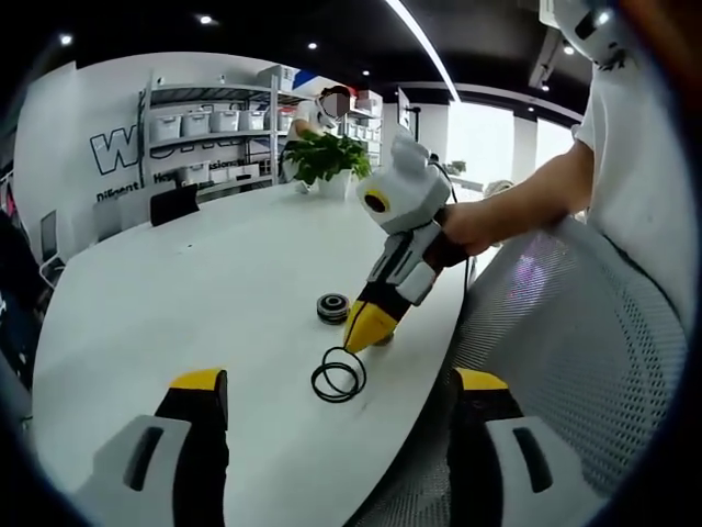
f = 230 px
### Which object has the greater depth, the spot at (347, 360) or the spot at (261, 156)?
spot at (261, 156)

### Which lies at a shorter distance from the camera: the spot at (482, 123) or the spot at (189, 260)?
spot at (189, 260)

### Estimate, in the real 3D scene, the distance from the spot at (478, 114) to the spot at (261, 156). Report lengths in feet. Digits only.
16.6

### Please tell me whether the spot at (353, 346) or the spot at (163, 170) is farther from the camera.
spot at (163, 170)

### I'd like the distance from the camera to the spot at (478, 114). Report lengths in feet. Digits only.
13.3

